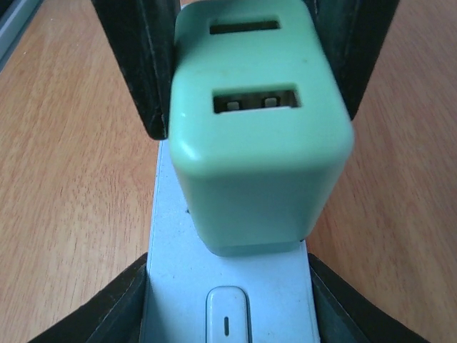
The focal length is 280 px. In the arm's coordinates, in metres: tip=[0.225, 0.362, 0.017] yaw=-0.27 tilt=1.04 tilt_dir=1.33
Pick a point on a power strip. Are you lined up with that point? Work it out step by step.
Power strip: at (205, 296)
Spot straight below the gripper: (228, 269)
Gap right in the picture ≈ -0.005 m
Gap up in the picture ≈ -0.012 m
Picture right, in the arm's axes = (cos(yaw), sin(yaw)) = (cos(-0.27), sin(-0.27)) = (0.964, -0.267)
Picture up, in the arm's axes = (-sin(yaw), cos(yaw)) = (0.267, 0.964)
Move = gap right * picture right + gap up * picture up = -0.005 * (0.964, -0.267) + (-0.012) * (0.267, 0.964) = (-0.008, -0.010) m
Target = tip + move = (0.225, 0.362) + (-0.008, -0.010) = (0.217, 0.352) m
Distance to move = sqrt((-0.008)^2 + (-0.010)^2) = 0.013 m
Lined up (within 0.02 m)? 0.013 < 0.02, so yes
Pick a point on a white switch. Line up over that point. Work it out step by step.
White switch: at (227, 321)
Spot straight below the gripper: (228, 269)
Gap right in the picture ≈ 0.001 m
Gap up in the picture ≈ -0.017 m
Picture right, in the arm's axes = (cos(yaw), sin(yaw)) = (cos(-0.27), sin(-0.27)) = (0.964, -0.267)
Picture up, in the arm's axes = (-sin(yaw), cos(yaw)) = (0.267, 0.964)
Move = gap right * picture right + gap up * picture up = 0.001 * (0.964, -0.267) + (-0.017) * (0.267, 0.964) = (-0.004, -0.017) m
Target = tip + move = (0.225, 0.362) + (-0.004, -0.017) = (0.221, 0.345) m
Distance to move = sqrt((-0.004)^2 + (-0.017)^2) = 0.017 m
Already lined up (within 0.02 m)? 0.017 < 0.02, so yes
